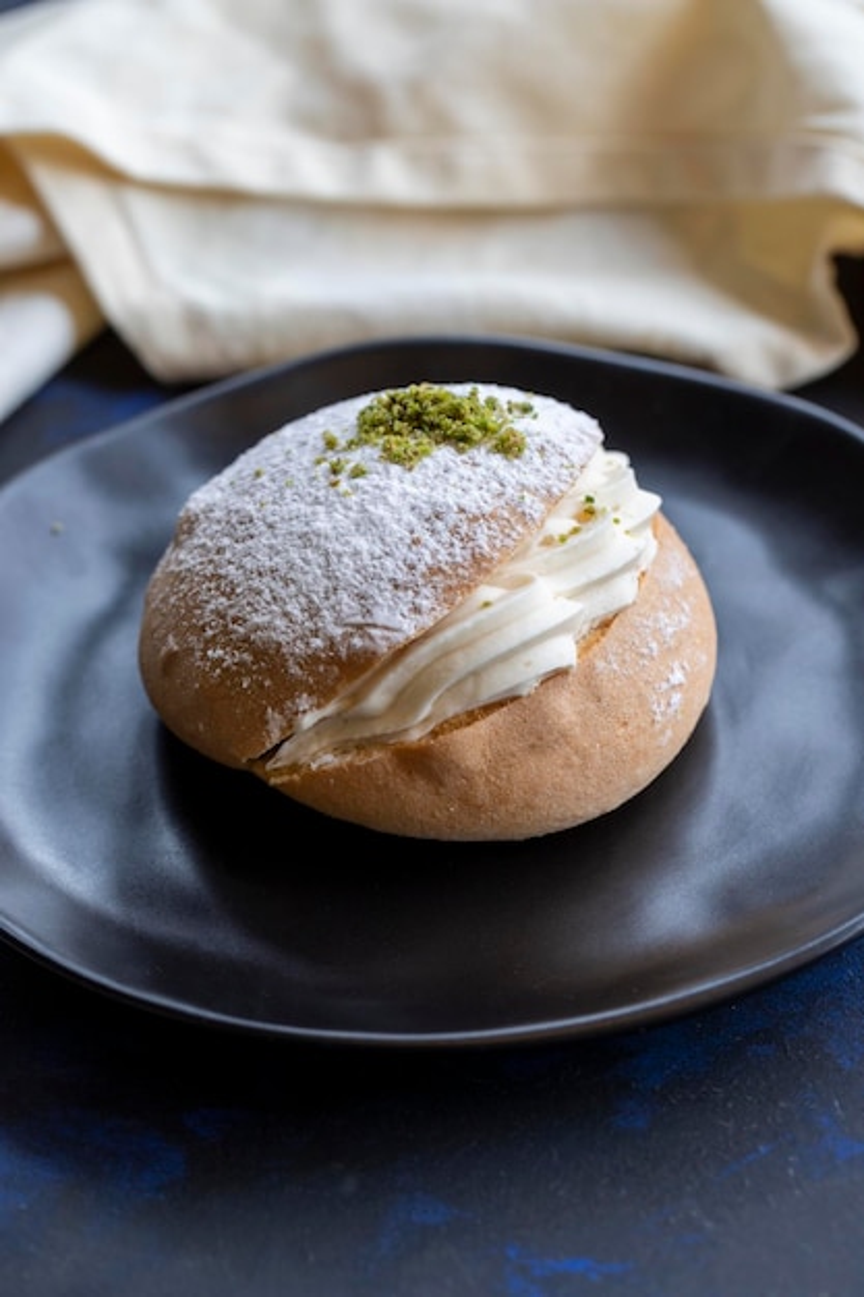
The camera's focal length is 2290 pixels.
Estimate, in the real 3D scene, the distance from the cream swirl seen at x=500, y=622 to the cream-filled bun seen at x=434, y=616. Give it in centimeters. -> 1.1 cm
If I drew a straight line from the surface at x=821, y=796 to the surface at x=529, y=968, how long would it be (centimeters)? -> 6.3 cm
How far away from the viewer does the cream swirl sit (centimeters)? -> 37.7 cm
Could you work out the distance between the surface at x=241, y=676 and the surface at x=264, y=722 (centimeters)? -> 0.9 cm
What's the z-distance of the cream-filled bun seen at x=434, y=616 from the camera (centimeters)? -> 37.5 cm
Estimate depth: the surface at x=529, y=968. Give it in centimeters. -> 36.3 cm
